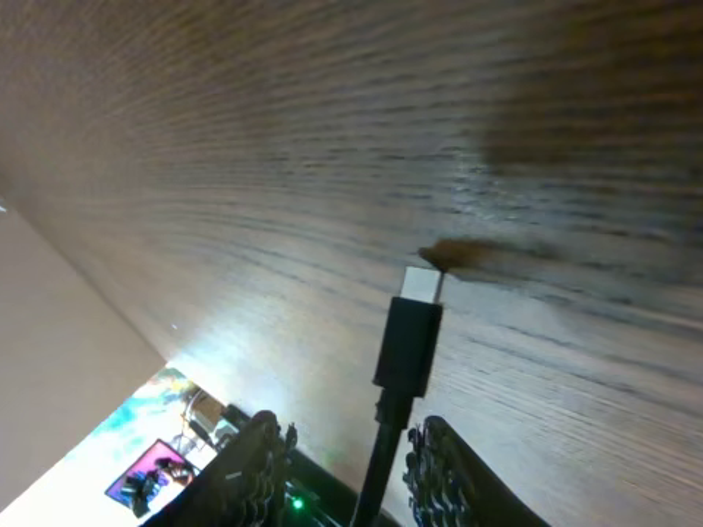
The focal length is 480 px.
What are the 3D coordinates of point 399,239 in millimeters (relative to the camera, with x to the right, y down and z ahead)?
(10, -5, 99)

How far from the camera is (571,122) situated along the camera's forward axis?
0.057m

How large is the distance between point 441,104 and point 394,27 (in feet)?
0.041

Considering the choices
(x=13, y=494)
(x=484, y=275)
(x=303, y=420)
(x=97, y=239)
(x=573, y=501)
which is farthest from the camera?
(x=13, y=494)

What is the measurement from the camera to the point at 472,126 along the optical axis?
0.068 m

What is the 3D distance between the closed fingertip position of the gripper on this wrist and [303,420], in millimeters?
253

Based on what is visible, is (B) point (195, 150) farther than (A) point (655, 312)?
Yes

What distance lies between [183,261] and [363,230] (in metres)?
0.161

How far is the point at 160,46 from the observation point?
11.0cm

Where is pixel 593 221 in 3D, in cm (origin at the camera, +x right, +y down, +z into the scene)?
(3.3, -0.6, 6.5)

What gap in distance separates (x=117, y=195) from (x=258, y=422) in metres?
0.192

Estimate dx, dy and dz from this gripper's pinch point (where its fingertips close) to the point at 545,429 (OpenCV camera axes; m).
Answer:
(0.047, 0.006, 0.020)

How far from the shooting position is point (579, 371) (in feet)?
0.296

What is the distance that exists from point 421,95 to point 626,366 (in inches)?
2.25

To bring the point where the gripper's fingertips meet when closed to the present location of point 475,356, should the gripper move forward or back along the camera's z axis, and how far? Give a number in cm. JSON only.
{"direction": "forward", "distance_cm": 1.8}

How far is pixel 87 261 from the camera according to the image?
585 millimetres

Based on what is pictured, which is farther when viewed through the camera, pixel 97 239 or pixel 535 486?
pixel 97 239

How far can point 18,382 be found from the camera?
78.9 centimetres

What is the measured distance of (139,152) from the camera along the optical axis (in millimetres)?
171

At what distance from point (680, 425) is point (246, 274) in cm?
14.6

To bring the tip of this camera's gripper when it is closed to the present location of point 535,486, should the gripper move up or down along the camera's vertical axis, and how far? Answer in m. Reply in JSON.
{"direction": "down", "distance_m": 0.034}

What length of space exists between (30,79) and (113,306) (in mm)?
702

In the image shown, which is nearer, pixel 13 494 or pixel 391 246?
pixel 391 246

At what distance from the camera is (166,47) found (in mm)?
109

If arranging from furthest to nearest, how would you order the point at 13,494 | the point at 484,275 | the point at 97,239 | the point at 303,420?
the point at 13,494 → the point at 97,239 → the point at 303,420 → the point at 484,275

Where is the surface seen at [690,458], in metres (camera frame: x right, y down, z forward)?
(0.062, 0.036, 0.086)

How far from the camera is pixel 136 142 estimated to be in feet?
0.543
